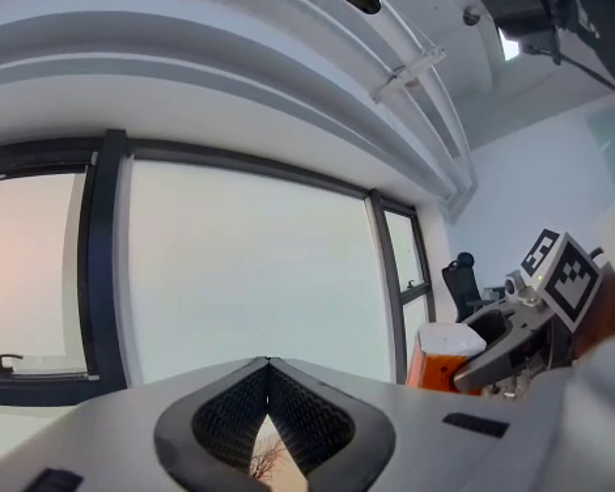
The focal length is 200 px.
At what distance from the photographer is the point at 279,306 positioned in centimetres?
86.9

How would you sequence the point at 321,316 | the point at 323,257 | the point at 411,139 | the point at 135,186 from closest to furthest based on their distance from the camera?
the point at 135,186 → the point at 321,316 → the point at 323,257 → the point at 411,139

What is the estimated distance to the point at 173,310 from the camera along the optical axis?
57.2 cm

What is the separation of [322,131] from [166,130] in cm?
64.4

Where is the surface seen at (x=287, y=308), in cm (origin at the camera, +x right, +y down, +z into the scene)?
(-8.9, 29.2, 89.7)

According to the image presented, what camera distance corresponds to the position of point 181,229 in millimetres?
656

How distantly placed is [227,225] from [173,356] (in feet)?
1.842

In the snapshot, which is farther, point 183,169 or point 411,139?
point 411,139

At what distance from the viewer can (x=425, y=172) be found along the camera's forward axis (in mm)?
1920

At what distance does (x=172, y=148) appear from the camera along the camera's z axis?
25.16 inches

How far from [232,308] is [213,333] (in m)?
0.122

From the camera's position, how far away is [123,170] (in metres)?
0.523

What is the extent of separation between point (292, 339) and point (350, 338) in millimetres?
442

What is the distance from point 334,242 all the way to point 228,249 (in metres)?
0.670

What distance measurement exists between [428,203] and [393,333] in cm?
146.4

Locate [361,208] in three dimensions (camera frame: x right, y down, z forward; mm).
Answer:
(422, -288, 1544)

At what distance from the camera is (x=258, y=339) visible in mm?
764

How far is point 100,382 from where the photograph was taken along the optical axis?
295 mm

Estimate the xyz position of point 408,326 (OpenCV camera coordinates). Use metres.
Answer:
(0.935, 0.702, 1.671)

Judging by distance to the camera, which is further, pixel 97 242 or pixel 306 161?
pixel 306 161

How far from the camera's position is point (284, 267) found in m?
0.938

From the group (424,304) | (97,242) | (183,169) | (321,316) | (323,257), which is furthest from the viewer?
(424,304)

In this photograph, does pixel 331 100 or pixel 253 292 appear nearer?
pixel 253 292
